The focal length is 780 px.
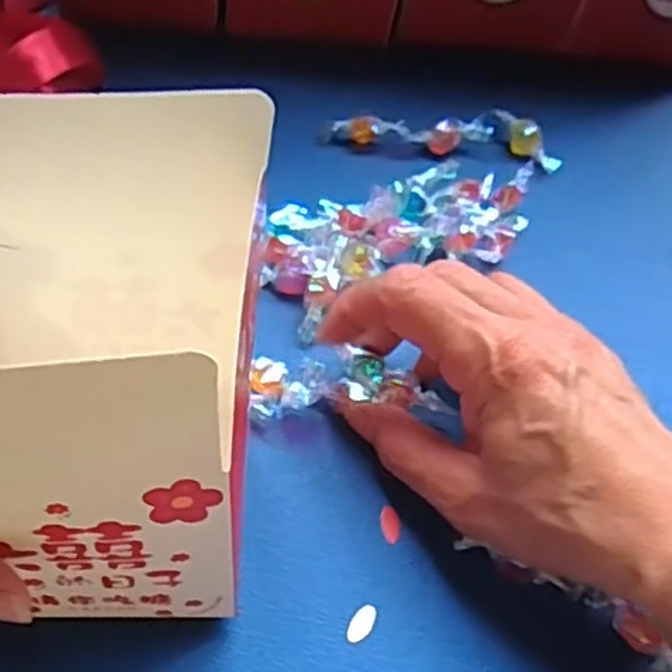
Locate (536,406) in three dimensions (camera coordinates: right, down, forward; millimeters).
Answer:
(54, 22, 233)

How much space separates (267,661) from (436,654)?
2.11 inches

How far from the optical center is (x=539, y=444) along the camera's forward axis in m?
0.231

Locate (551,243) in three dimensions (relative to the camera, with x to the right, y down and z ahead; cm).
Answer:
(8.7, -3.4, 36.1)

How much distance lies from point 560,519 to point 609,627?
56mm

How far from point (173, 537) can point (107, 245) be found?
0.084m

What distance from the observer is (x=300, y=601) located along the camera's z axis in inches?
9.76

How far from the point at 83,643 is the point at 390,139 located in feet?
0.867

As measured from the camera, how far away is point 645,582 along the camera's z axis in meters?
0.218

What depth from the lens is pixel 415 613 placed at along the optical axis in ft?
0.825

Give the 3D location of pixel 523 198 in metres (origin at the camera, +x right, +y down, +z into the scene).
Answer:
(0.077, -0.055, 0.372)

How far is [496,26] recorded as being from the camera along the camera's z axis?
1.417 feet

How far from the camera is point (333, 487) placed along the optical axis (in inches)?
10.88

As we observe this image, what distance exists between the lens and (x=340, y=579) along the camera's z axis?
25.5cm

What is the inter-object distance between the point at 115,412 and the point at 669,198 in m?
0.311

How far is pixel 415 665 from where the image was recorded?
241 millimetres

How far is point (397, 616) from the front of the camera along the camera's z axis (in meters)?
0.250
